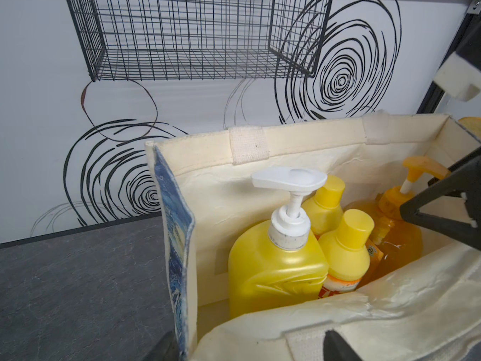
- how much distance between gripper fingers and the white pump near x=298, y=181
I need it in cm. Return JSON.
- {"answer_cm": 10.9}
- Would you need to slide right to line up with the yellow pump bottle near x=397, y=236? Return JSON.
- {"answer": true}
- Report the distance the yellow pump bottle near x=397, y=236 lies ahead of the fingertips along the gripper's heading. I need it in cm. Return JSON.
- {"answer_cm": 17.4}
